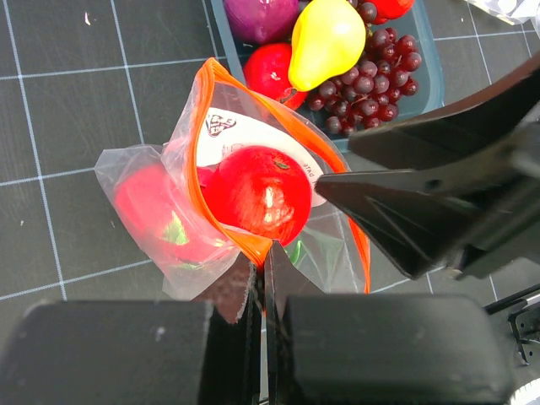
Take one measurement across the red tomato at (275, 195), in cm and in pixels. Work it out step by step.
Physical span ≈ 7.2 cm
Endpoints: (214, 173), (310, 209)
Apparent span = √((310 − 214)² + (209 − 173)²) = 103 px
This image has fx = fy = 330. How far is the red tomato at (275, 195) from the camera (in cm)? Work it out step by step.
Depth = focal length × physical span ÷ apparent span = 330 × 7.2 ÷ 103 = 23.1 cm
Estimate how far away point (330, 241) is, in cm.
40.9
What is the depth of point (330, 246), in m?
0.408
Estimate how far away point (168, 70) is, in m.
0.380
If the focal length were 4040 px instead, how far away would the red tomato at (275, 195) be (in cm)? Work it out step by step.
Depth = focal length × physical span ÷ apparent span = 4040 × 7.2 ÷ 103 = 282.4 cm
